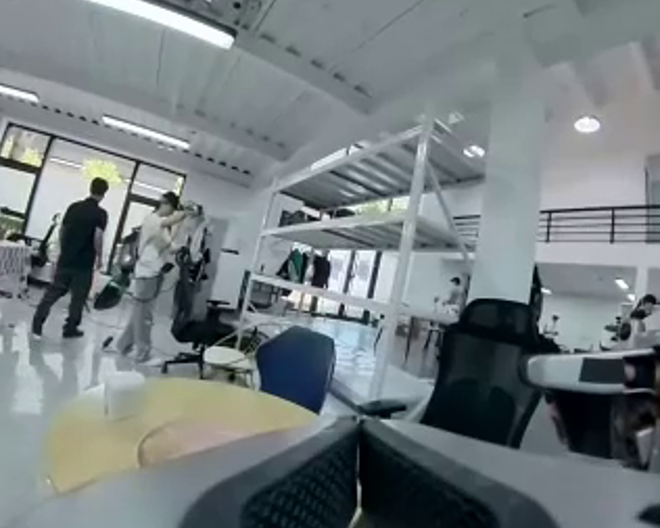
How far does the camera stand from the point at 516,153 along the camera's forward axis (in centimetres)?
146.7

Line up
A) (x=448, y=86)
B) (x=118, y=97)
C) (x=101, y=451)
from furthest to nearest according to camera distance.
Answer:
(x=118, y=97) > (x=448, y=86) > (x=101, y=451)

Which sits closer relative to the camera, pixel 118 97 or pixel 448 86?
pixel 448 86

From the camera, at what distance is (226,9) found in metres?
2.03

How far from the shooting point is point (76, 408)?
489 mm

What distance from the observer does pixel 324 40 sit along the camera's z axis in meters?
2.25

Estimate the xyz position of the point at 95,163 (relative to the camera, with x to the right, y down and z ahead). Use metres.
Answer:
(-3.996, -1.682, 4.594)

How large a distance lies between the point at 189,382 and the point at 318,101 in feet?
10.53

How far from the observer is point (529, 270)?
1.43m

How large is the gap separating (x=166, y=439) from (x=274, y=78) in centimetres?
329.4

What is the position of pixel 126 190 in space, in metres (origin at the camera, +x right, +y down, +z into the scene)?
(-3.500, -1.242, 4.887)

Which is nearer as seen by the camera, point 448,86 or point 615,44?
point 615,44

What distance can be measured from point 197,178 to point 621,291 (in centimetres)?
925.5

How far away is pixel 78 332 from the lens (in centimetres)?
288.2

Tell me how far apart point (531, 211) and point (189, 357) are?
9.982 ft

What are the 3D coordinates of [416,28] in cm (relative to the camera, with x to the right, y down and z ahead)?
(59.6, -169.8, 189.4)

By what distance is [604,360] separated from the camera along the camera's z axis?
17.6 centimetres

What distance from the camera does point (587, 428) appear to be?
194 millimetres

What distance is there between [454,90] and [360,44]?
2.746 ft

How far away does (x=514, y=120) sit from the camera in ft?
4.90

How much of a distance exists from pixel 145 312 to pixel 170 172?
134.13 inches

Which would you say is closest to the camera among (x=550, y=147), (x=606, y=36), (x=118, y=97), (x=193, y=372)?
(x=606, y=36)

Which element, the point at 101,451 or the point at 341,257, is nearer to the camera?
the point at 101,451
